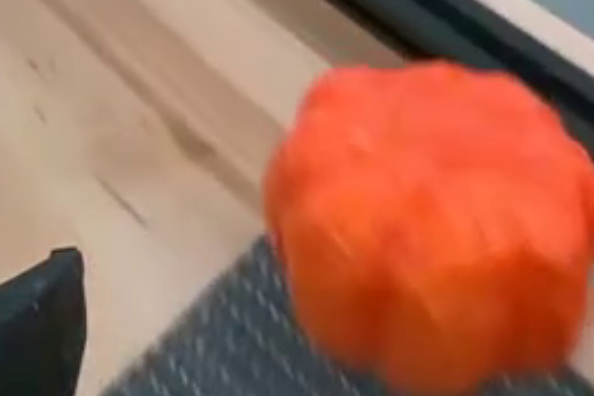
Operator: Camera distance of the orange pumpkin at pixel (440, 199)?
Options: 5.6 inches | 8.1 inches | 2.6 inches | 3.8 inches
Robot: 5.6 inches
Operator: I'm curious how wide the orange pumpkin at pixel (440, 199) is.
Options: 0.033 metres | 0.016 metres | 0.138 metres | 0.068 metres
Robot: 0.068 metres
